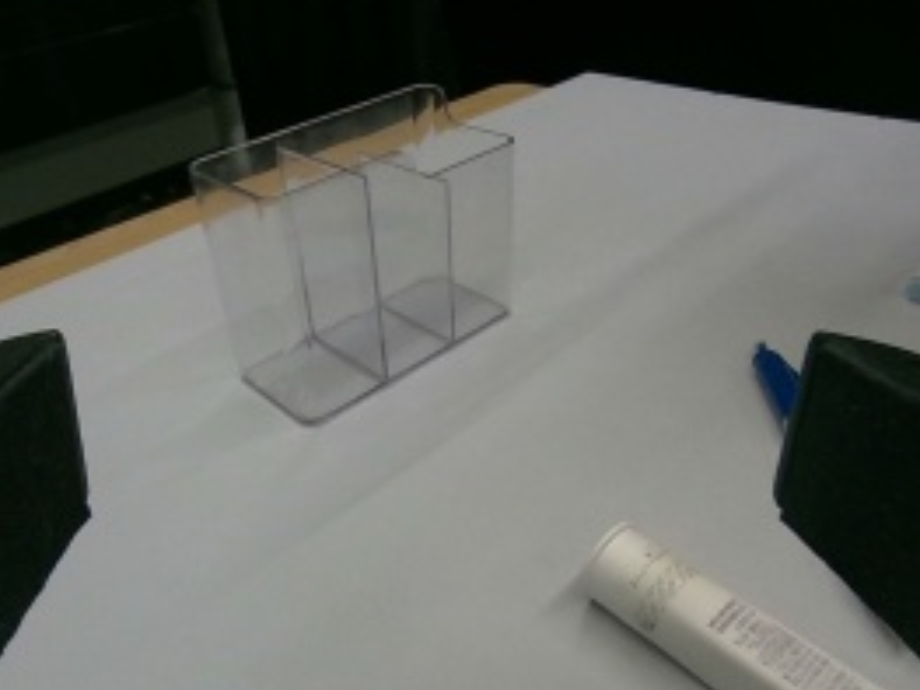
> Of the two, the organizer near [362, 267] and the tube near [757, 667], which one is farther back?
The organizer
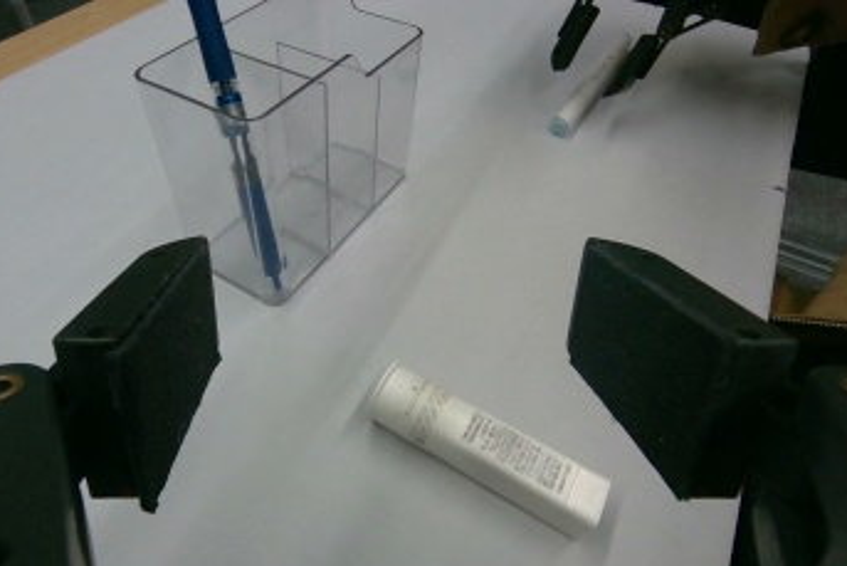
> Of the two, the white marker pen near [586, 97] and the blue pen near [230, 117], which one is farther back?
The white marker pen
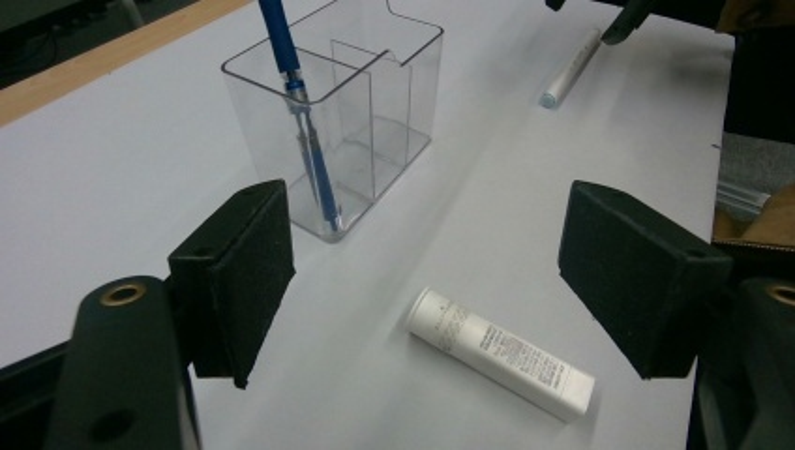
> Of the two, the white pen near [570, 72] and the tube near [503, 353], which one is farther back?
The white pen
